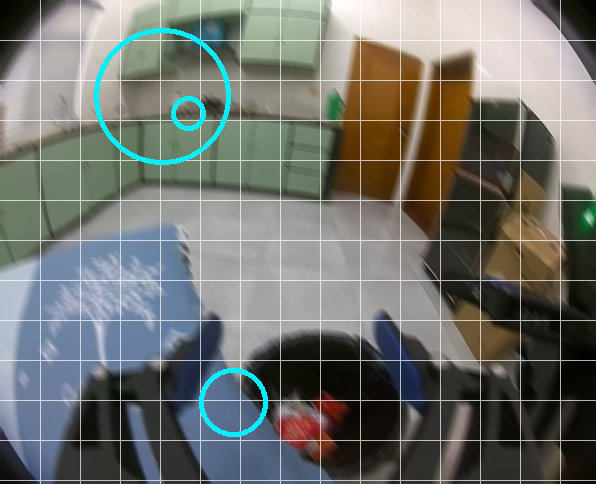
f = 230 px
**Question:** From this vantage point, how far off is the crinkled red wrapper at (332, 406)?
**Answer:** 50.2 centimeters

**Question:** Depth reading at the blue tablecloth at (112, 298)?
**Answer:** 22.2 centimeters

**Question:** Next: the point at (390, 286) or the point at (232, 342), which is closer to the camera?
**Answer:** the point at (232, 342)

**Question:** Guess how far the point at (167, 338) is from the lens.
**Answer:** 20.1 centimeters

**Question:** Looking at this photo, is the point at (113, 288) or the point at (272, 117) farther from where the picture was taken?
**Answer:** the point at (272, 117)

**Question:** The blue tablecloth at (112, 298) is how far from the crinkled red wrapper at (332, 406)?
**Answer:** 55.6 centimeters

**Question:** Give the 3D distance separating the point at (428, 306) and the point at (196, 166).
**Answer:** 226.9 centimeters

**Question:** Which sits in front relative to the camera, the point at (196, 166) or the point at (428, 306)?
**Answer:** the point at (428, 306)

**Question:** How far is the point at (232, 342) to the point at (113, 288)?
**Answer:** 59.2 centimeters

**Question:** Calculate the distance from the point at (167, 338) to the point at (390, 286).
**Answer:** 118.5 centimeters

